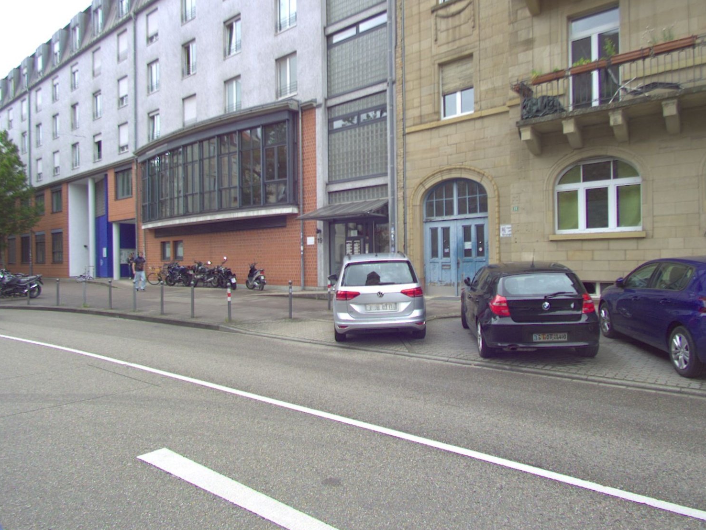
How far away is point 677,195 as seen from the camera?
11.1 meters

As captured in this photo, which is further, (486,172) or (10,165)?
(10,165)

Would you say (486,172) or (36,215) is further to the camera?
(36,215)

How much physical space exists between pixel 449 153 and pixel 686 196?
247 inches

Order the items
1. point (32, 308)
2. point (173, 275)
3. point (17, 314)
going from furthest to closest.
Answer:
point (173, 275)
point (32, 308)
point (17, 314)

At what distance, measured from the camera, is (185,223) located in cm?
2261

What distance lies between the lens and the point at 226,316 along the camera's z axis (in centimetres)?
1295

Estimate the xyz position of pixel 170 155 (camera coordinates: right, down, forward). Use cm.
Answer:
(-917, -532, 2351)

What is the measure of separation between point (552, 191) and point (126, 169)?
2494 centimetres

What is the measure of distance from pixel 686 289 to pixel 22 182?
37.7 metres

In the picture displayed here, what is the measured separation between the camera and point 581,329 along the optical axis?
6.53 m

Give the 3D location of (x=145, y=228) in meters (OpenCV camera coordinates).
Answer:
(-11.47, -1.95, 25.94)

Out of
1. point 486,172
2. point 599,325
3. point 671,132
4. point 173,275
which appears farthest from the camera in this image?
point 173,275

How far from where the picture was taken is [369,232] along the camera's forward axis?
1735 centimetres

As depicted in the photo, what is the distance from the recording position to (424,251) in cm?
1583

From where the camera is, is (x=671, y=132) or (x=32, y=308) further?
(x=32, y=308)

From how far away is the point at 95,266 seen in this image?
3301 centimetres

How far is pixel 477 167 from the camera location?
1440cm

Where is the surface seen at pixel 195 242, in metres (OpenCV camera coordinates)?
(-7.95, -1.10, 23.82)

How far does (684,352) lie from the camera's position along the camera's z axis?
6.20 metres

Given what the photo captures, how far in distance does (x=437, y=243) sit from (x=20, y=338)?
12.7m

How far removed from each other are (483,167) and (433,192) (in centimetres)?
225

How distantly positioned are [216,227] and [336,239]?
7049 millimetres
